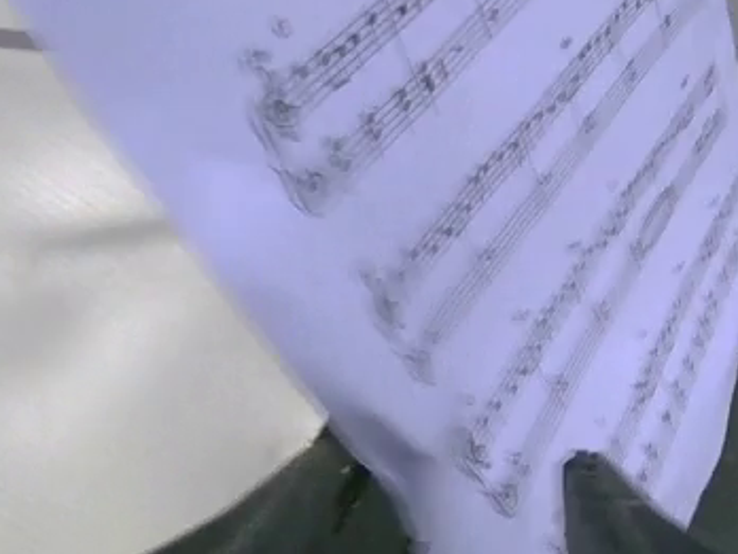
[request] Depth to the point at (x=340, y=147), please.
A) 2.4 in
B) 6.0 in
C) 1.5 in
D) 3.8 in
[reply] B) 6.0 in
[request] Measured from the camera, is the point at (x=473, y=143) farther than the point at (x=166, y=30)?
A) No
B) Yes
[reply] B) Yes
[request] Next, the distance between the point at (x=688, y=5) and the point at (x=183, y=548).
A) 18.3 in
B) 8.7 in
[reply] B) 8.7 in
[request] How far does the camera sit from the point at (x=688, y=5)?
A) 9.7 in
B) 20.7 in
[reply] A) 9.7 in
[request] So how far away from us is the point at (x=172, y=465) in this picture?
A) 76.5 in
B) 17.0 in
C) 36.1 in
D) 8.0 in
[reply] B) 17.0 in
